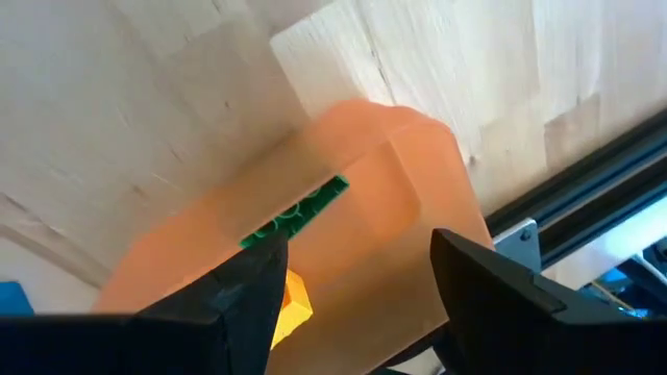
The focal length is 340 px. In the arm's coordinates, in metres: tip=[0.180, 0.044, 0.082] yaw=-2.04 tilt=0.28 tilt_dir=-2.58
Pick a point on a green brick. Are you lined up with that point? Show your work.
Green brick: at (302, 211)
Where the gripper would land: (312, 143)
Gap right in the image ≈ -0.012 m
Gap up in the image ≈ -0.022 m
Image right, in the arm's axes = (cos(yaw), sin(yaw)) = (cos(-2.04), sin(-2.04)) = (-0.452, -0.892)
Image up, in the arm's axes = (-sin(yaw), cos(yaw)) = (0.892, -0.452)
Move = gap right × image right + gap up × image up = -0.012 × (-0.452, -0.892) + (-0.022) × (0.892, -0.452) = (-0.014, 0.021) m
Goal = tip + move = (0.180, 0.044) + (-0.014, 0.021) = (0.166, 0.065) m
Distance to move = √((-0.014)² + 0.021²) = 0.025 m
Lined up (within 0.02 m)? 0.025 ≥ 0.02, so no
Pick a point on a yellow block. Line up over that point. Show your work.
Yellow block: at (292, 302)
Where the gripper would land: (312, 143)
Gap right in the image ≈ -0.021 m
Gap up in the image ≈ -0.086 m
Image right, in the arm's axes = (cos(yaw), sin(yaw)) = (cos(-2.04), sin(-2.04)) = (-0.452, -0.892)
Image up, in the arm's axes = (-sin(yaw), cos(yaw)) = (0.892, -0.452)
Move = gap right × image right + gap up × image up = -0.021 × (-0.452, -0.892) + (-0.086) × (0.892, -0.452) = (-0.067, 0.058) m
Goal = tip + move = (0.180, 0.044) + (-0.067, 0.058) = (0.113, 0.102) m
Distance to move = √((-0.067)² + 0.058²) = 0.089 m
Lined up to begin with (within 0.02 m)? 0.089 ≥ 0.02, so no
